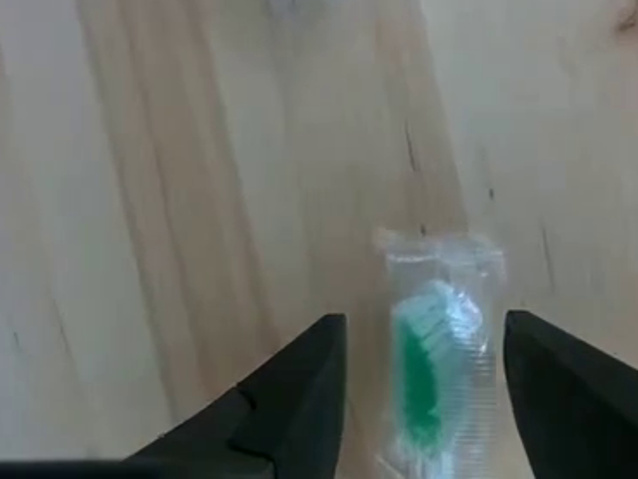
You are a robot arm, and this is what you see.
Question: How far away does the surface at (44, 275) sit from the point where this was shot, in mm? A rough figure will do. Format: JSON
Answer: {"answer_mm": 127}

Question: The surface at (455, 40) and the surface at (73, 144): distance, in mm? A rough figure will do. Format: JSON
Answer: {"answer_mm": 83}

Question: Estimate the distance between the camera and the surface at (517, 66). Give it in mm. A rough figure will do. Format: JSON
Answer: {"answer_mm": 111}

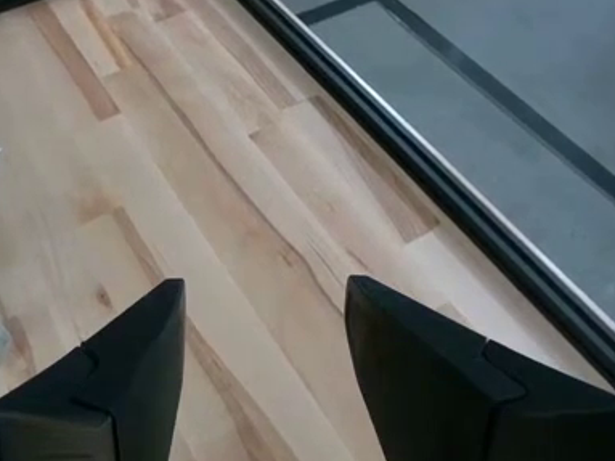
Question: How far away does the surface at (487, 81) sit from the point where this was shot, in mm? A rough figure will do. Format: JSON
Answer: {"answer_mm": 1823}

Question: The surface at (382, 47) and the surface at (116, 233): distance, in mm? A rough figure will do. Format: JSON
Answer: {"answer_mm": 1620}

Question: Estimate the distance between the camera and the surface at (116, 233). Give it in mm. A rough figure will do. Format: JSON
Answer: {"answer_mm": 405}

